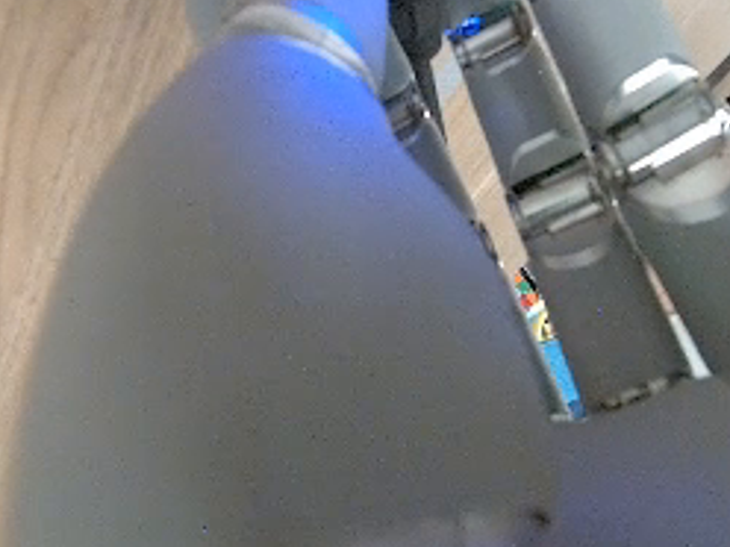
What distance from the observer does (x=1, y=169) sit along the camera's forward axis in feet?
0.644

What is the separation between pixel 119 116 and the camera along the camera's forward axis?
20.4cm

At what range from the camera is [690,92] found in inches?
3.60

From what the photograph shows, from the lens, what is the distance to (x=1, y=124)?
184 millimetres
